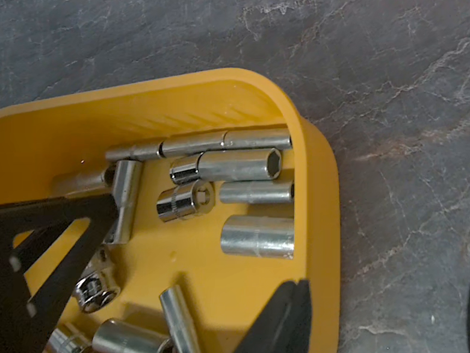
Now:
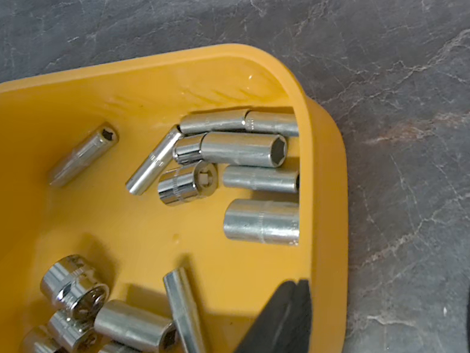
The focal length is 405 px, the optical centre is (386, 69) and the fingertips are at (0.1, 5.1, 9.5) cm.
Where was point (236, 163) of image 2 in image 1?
[232, 179]
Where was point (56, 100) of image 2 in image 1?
[55, 123]
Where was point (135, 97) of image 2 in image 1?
[133, 120]
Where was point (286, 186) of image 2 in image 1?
[281, 196]
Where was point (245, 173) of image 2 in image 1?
[242, 188]
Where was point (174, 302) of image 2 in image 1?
[171, 318]
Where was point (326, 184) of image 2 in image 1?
[319, 198]
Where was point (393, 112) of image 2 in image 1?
[382, 130]
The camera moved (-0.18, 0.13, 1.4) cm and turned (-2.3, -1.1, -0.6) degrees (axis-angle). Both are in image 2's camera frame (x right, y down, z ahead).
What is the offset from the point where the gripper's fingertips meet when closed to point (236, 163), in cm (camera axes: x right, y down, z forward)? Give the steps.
In image 1: (232, 179)
Lens distortion: small
Without the rotation = (232, 179) rotated by (2.3, 1.1, 0.6) degrees = (241, 159)
Disparity in x = 241 - 236 = 5 px, too small to triangulate
Estimated depth ≈ 23.0 cm
Right of the camera ≈ -8.5 cm
Down from the camera ≈ 5.0 cm
Offset = (right, down, depth) - fingertips = (-8.5, 5.0, 23.0) - (0.1, 5.1, 9.5) = (-8.6, -0.1, 13.5) cm
Would closing now pinch that exact spot? no
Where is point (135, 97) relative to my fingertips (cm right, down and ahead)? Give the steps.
In image 1: (133, 120)
Lens distortion: small, but non-square pixels can throw off triangulation
Estimated depth ≈ 23.6 cm
Right of the camera = (x - centre x) · depth / focal length = (135 - 386) · 23.6 / 405 = -14.6 cm
Down from the camera = (y - centre y) · depth / focal length = (97 - 69) · 23.6 / 405 = 1.6 cm
Offset = (right, down, depth) - fingertips = (-14.6, 1.6, 23.6) - (0.1, 5.1, 9.5) = (-14.7, -3.5, 14.1) cm
Would closing now pinch that exact spot? no
